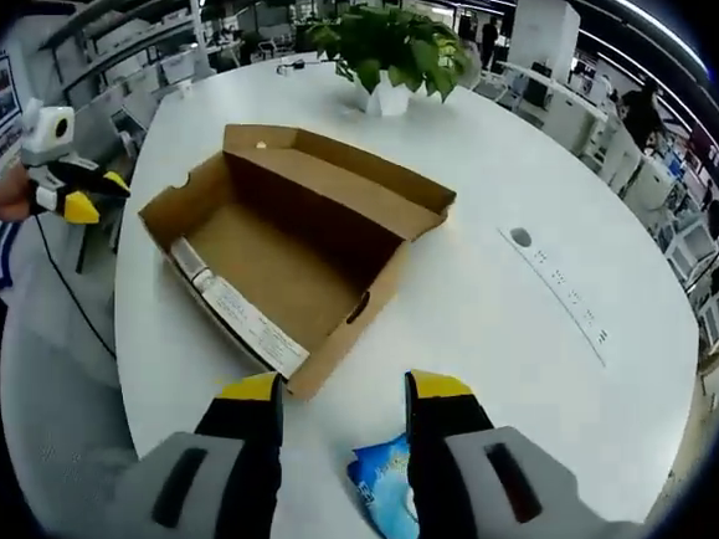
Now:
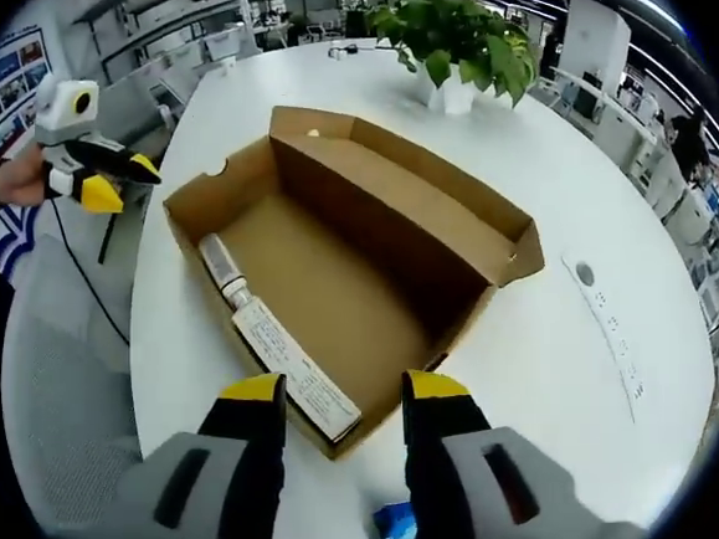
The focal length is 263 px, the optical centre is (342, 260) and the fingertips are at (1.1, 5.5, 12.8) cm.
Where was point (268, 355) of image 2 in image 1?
[231, 317]
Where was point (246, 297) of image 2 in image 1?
[212, 283]
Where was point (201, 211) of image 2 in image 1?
[171, 218]
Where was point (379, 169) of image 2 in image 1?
[318, 169]
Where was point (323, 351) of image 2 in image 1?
[275, 309]
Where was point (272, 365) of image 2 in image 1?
[235, 325]
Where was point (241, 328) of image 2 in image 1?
[209, 301]
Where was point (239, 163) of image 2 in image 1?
[199, 175]
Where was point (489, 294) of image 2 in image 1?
[404, 248]
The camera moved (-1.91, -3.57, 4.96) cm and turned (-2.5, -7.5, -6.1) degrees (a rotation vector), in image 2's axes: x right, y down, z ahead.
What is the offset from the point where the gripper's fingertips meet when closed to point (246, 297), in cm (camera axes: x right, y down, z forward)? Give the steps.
In image 1: (212, 283)
Lens distortion: small
Without the rotation = (212, 283) rotated by (2.5, 7.5, 6.1) degrees = (252, 259)
Parallax in y = 259 - 297 = -38 px
Pixels from centre = 259 - 260 = -1 px
Depth = (focal length * move down - pixels from centre * move ahead) / parallax = (263 * (-3.57) - (-1) * 4.96) / (-38) = (-938.91 - (-4.96)) / (-38) = -933.95 / (-38) = 24.6 cm
Right of the camera ≈ -9.5 cm
Down from the camera ≈ 3.7 cm
Offset = (right, down, depth) - fingertips = (-9.5, 3.7, 24.6) - (1.1, 5.5, 12.8) = (-10.6, -1.8, 11.8) cm
Is that point where the fingertips would close? no
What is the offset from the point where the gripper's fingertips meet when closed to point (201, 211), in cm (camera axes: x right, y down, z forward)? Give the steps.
In image 1: (171, 218)
Lens distortion: too large to triangulate
Depth ≈ 27.6 cm
Right of the camera ≈ -16.7 cm
Down from the camera ≈ -5.8 cm
Offset = (right, down, depth) - fingertips = (-16.7, -5.8, 27.6) - (1.1, 5.5, 12.8) = (-17.8, -11.3, 14.8) cm
Is that point where the fingertips would close? no
